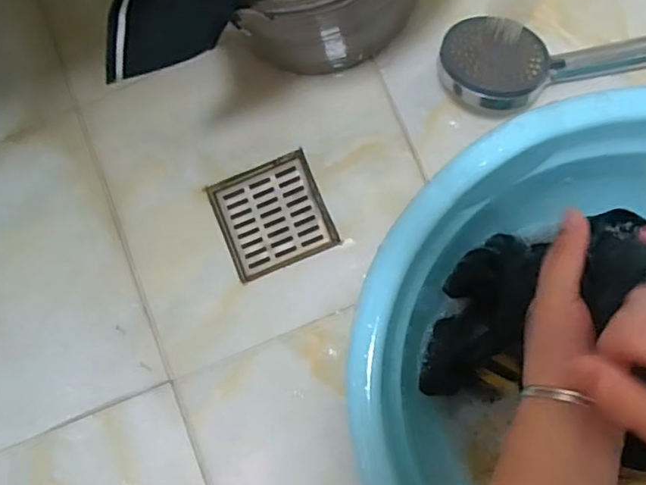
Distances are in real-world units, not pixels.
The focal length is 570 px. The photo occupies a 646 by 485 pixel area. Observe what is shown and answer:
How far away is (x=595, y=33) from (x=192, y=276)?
1.477 ft

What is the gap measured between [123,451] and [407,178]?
391 mm

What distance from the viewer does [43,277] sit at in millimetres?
620

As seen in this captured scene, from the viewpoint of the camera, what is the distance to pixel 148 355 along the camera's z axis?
577 mm

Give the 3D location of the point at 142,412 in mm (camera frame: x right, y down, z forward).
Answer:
(-178, 169, 574)

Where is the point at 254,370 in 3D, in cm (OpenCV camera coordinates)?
(-6.6, 12.3, 55.3)

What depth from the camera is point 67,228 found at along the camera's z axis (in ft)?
2.016

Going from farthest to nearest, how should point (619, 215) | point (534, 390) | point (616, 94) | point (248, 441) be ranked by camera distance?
1. point (248, 441)
2. point (619, 215)
3. point (616, 94)
4. point (534, 390)

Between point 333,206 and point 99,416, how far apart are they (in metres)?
0.315

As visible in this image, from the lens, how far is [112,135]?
0.620 m

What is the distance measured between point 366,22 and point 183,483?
0.470 m

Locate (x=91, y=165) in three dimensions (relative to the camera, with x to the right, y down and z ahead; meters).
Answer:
(-0.240, -0.079, 0.623)

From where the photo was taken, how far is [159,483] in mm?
564

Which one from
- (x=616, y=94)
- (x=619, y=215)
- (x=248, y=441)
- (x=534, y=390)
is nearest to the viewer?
(x=534, y=390)

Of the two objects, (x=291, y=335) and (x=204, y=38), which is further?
(x=291, y=335)

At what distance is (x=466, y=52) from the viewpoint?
0.498 metres

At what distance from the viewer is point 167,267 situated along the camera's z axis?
57.0cm

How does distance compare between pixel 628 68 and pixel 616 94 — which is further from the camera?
pixel 628 68

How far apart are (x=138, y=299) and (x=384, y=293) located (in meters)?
0.303

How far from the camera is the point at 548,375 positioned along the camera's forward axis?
0.307 meters

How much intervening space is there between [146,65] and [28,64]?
0.318m

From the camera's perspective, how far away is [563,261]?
1.049ft

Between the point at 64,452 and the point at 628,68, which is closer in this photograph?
the point at 628,68
